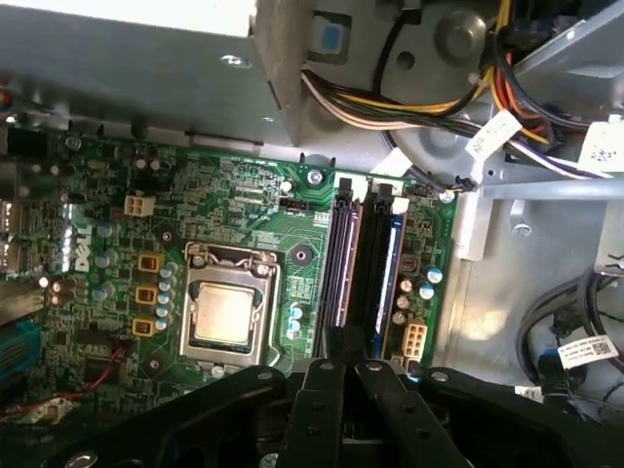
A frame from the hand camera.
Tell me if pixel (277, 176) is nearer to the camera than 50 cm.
Yes.

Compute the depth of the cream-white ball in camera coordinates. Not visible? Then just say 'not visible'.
not visible

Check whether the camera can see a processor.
Yes.

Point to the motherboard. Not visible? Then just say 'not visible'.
(244, 214)

